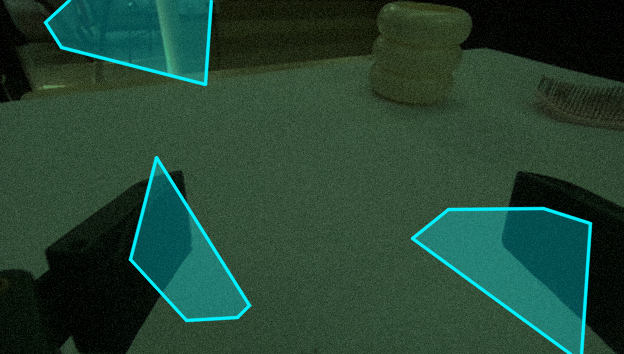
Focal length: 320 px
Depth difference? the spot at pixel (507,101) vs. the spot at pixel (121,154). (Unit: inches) 5.9 inches
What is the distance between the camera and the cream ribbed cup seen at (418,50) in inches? 13.4 inches
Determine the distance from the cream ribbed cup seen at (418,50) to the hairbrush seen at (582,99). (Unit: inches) 8.5 inches
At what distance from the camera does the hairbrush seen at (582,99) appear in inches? 14.9 inches
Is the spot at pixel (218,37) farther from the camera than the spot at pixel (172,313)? yes
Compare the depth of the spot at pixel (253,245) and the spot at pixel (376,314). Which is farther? the spot at pixel (253,245)
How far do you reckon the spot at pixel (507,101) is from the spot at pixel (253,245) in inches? 15.2 inches
